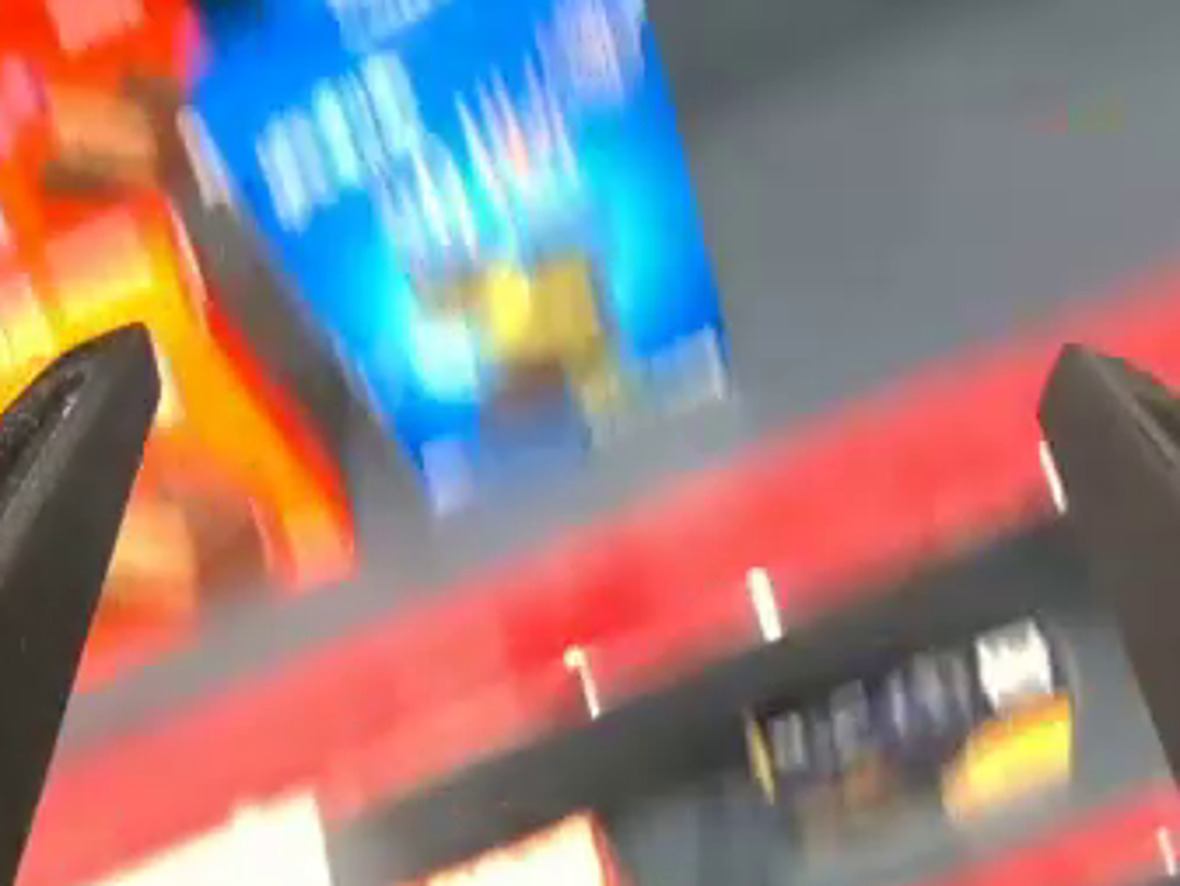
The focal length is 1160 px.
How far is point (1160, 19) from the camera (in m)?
0.366
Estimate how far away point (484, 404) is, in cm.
29.2
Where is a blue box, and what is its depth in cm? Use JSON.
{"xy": [432, 99], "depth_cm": 22.5}
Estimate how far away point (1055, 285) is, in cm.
30.9
